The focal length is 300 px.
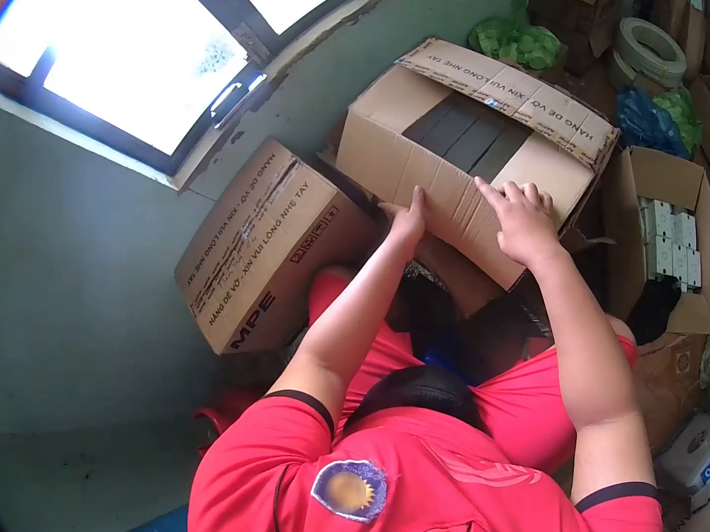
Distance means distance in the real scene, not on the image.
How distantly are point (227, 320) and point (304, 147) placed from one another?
488mm

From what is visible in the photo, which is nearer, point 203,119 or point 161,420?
point 203,119

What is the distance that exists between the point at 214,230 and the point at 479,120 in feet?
2.367

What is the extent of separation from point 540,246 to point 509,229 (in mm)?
57

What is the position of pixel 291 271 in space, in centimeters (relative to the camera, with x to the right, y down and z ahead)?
(-13.6, 1.1, 64.3)

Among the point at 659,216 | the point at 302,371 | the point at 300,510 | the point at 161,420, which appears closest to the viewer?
the point at 300,510

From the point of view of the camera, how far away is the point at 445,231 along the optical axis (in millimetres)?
550

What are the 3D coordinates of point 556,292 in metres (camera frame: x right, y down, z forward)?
(0.248, 0.031, 0.312)

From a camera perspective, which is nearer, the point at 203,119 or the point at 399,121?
the point at 399,121

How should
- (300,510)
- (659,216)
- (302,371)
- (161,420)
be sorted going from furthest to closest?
(161,420) → (659,216) → (302,371) → (300,510)

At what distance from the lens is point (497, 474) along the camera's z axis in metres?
0.227

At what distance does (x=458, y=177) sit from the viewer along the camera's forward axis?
47.3cm

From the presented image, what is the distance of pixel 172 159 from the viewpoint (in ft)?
2.077

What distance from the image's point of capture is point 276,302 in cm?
66.4

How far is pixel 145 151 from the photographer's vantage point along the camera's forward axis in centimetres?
55.7

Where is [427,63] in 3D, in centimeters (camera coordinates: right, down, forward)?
(13.9, -43.7, 52.8)

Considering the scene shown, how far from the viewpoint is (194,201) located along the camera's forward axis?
66.5 cm

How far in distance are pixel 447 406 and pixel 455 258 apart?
358 millimetres

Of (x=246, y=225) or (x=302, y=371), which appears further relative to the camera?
(x=246, y=225)

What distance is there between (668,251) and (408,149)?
73.5 centimetres

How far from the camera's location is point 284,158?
65.4 cm

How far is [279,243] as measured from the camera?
62.5cm

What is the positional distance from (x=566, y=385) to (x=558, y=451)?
0.473 ft
